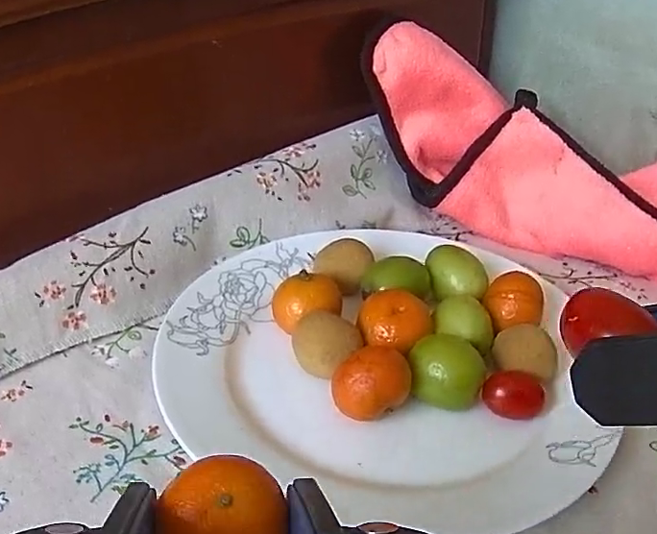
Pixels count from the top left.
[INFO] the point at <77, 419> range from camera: 282 millimeters
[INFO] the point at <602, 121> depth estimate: 450 millimeters
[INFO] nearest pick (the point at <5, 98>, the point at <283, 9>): the point at <5, 98>
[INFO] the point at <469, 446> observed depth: 275 millimeters
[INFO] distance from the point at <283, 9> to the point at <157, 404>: 213 millimeters
